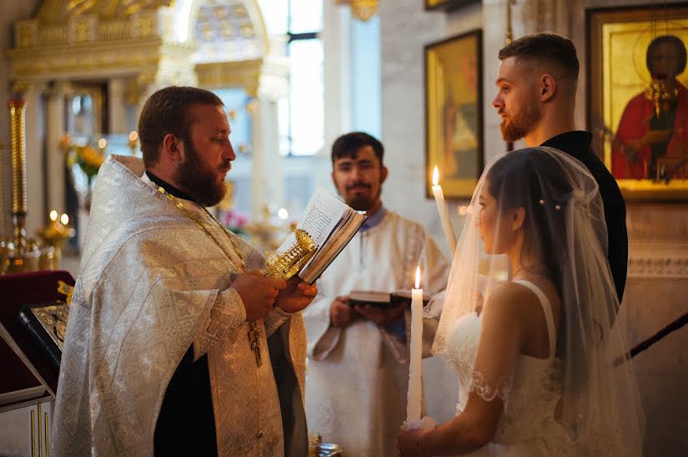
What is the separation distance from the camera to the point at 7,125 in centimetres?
1207

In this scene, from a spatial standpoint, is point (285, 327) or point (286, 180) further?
point (286, 180)

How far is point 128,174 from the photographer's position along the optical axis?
260 cm

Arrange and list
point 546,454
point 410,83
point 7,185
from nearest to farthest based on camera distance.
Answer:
point 546,454, point 410,83, point 7,185

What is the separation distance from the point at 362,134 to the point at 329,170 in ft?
25.0

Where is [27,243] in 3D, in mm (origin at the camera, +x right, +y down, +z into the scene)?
(-1905, 91, 4799)

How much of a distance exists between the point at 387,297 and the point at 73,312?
1489mm

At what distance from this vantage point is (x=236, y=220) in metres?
11.1

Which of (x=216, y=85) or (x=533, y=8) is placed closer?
(x=533, y=8)

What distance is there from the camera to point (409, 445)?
7.04ft

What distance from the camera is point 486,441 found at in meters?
2.04

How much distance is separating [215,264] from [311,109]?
1102cm

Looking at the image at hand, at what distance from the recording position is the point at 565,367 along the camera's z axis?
205 centimetres

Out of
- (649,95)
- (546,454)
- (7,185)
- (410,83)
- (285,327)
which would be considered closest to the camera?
(546,454)

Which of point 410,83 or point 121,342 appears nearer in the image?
point 121,342

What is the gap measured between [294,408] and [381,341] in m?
1.13

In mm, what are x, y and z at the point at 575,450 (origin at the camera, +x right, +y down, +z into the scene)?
(602, 577, 2083)

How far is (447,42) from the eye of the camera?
18.5 feet

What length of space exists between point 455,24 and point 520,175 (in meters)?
3.98

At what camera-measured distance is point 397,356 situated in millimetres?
3801

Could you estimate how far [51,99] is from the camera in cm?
1195

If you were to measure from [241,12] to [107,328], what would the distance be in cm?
999

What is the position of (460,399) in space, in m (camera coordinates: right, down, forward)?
(0.31, 0.46, 2.16)
